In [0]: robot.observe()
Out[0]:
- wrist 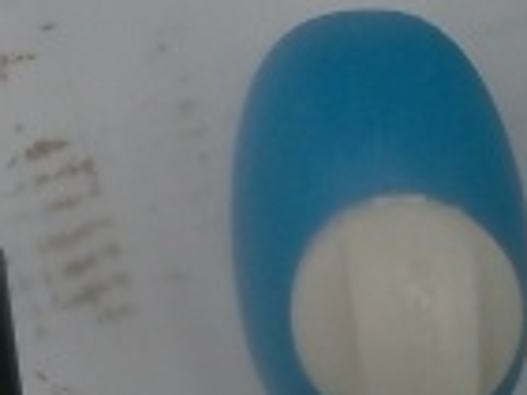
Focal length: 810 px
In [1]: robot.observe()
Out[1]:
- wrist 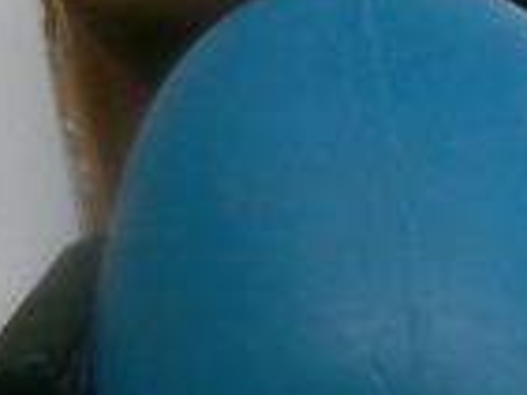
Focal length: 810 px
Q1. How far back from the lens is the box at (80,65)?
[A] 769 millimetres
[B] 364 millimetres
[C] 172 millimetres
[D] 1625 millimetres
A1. C

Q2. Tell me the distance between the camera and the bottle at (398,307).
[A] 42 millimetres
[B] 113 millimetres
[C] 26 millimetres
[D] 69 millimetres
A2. D

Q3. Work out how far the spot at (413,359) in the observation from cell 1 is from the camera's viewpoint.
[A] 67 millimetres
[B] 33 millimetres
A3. A

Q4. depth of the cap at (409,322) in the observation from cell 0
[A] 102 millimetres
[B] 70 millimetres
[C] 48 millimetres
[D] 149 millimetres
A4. A

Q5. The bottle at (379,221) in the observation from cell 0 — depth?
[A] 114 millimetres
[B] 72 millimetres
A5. A

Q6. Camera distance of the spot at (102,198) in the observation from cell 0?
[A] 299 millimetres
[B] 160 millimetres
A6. A

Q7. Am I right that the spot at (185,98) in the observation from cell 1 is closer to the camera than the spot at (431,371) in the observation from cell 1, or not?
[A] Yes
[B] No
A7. B

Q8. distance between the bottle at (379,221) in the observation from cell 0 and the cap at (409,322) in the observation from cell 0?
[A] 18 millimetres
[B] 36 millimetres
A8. A

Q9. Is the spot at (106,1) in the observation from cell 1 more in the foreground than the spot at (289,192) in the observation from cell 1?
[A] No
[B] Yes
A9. A

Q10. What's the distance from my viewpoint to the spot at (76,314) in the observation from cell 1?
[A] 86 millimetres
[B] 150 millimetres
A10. A

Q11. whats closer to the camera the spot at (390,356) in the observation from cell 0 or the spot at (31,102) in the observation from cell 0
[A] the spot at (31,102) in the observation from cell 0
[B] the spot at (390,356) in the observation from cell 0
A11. B

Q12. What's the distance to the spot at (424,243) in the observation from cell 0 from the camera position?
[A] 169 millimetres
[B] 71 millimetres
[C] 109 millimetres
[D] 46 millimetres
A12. C

